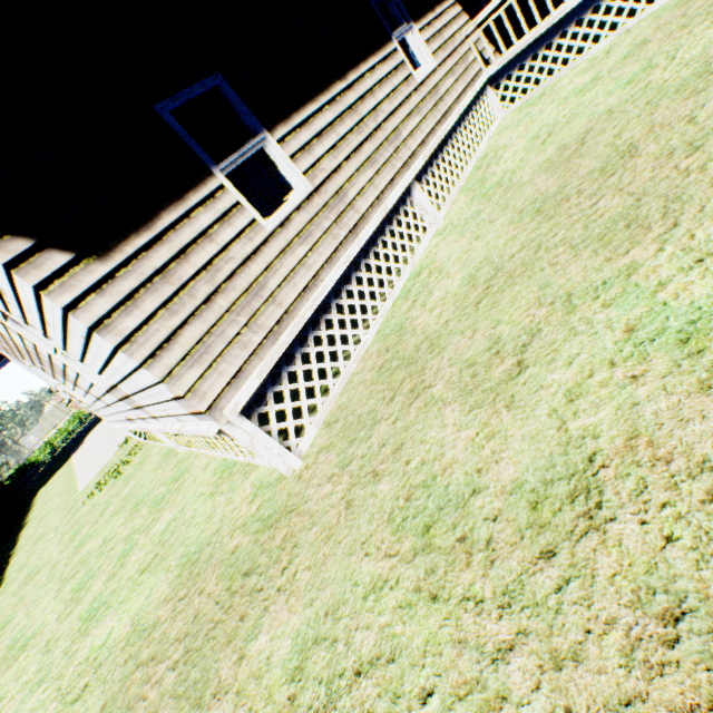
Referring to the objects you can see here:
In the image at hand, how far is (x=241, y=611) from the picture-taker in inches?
121

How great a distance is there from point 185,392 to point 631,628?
3466 millimetres

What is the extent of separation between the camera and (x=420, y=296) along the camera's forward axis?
5.00 meters

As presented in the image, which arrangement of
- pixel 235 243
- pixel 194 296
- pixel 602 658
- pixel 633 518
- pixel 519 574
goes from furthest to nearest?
pixel 235 243
pixel 194 296
pixel 519 574
pixel 633 518
pixel 602 658

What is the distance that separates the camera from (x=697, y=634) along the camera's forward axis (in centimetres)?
133

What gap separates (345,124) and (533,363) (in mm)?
4652

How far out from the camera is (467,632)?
6.00 feet

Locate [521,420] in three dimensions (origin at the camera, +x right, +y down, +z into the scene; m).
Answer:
(1.15, 0.45, 2.48)

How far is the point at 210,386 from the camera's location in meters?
3.56

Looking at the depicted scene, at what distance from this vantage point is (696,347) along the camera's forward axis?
6.67 ft

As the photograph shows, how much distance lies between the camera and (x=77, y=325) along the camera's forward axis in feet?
10.3

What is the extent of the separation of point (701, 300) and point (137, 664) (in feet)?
18.6

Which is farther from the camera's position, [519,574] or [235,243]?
[235,243]

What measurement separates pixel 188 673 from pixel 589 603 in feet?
10.5

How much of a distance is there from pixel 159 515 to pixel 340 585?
482cm

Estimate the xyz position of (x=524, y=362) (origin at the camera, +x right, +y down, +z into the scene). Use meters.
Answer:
(1.34, 0.05, 2.84)

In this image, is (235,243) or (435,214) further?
(435,214)

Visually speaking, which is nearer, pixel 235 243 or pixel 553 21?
pixel 235 243

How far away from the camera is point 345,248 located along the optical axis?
4.98 metres

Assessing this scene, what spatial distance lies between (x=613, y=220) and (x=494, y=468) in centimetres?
266

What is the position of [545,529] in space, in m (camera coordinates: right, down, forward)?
(1.01, 0.93, 1.91)

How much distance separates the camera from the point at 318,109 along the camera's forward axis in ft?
16.6

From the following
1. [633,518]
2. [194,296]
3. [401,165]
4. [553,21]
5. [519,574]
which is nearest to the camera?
[633,518]
